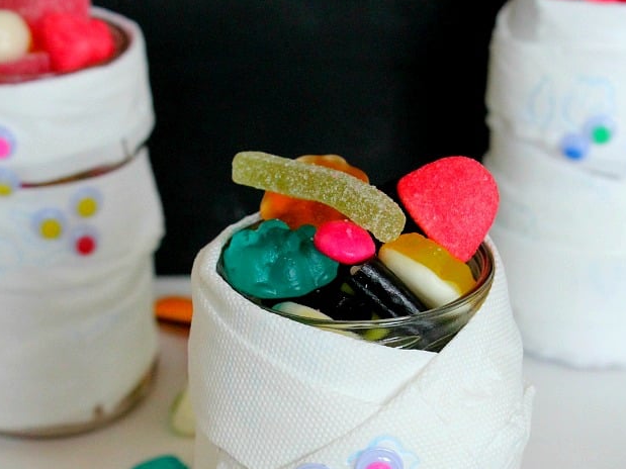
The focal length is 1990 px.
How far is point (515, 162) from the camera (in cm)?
67.0
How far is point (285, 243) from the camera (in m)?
0.447
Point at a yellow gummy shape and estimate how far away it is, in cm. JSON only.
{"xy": [322, 189], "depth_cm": 45.0}
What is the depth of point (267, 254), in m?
0.445
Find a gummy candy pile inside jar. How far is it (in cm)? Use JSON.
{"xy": [364, 247], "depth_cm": 44.9}
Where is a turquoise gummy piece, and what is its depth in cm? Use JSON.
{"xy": [275, 262], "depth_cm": 44.4}
